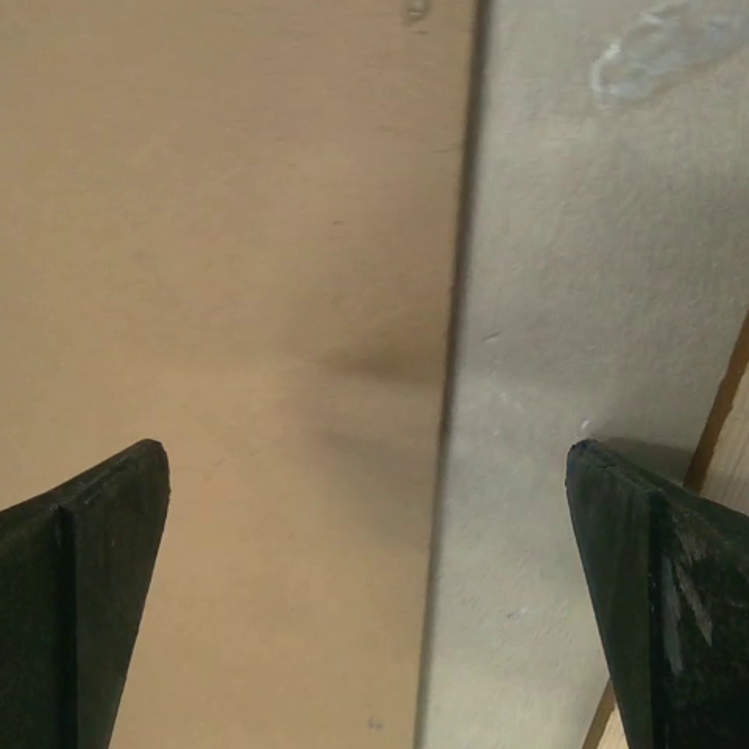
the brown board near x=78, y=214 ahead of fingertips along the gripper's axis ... 73 mm
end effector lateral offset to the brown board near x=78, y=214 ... left by 81 mm
